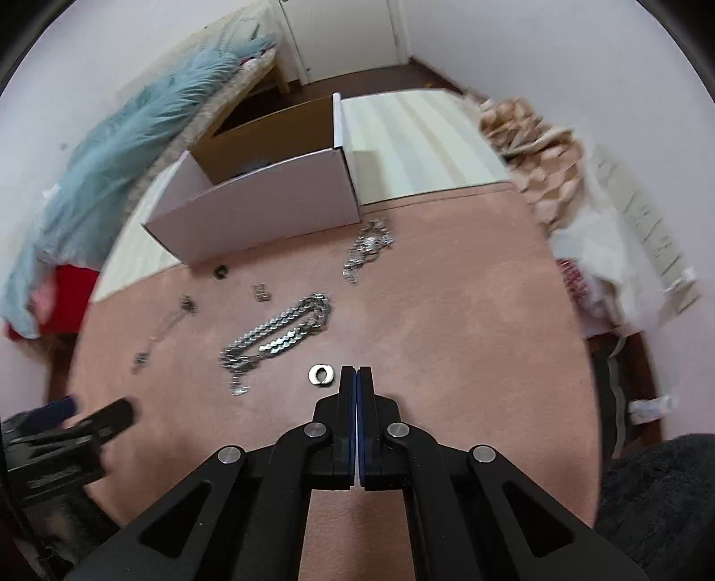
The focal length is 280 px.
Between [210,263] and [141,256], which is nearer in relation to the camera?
[210,263]

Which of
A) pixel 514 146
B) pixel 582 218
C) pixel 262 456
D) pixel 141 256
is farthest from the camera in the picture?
pixel 514 146

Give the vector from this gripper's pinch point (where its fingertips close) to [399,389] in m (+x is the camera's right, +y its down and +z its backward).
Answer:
(0.024, 0.011, -0.019)

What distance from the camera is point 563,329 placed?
0.14m

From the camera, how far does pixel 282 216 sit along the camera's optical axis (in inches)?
7.74

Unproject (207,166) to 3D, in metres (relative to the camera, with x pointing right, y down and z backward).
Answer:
(-0.169, -0.158, -0.254)

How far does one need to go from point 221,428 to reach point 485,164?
1.028ft

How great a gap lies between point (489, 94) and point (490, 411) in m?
1.32

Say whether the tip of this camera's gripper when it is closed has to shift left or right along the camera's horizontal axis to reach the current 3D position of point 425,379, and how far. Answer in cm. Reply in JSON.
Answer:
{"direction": "right", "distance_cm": 3.8}

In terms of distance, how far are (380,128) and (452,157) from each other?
4.28 inches

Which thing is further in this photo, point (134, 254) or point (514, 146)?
point (514, 146)

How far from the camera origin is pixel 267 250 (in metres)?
0.22

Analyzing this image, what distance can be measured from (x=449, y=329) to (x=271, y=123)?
9.88 inches

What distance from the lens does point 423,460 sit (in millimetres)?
63

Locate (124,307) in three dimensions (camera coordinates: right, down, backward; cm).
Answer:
(-27.5, 0.4, -24.3)

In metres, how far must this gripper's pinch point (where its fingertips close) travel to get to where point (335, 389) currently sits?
0.03

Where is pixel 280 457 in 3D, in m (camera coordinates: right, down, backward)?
(-0.020, 0.041, -0.064)

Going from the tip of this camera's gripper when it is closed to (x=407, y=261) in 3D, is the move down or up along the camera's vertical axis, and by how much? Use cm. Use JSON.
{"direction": "up", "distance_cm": 6.6}

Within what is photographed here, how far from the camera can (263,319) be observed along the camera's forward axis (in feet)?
0.62

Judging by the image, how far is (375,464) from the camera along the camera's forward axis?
6.7cm

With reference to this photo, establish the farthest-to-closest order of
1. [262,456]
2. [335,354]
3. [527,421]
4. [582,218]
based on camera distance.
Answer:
[582,218] > [335,354] > [527,421] > [262,456]

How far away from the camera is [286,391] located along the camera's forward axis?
0.530 ft

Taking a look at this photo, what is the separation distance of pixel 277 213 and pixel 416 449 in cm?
18.1

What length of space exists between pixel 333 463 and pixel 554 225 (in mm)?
655

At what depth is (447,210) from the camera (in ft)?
0.66

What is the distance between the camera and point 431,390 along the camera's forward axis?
14.4 cm

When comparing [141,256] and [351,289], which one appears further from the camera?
[141,256]
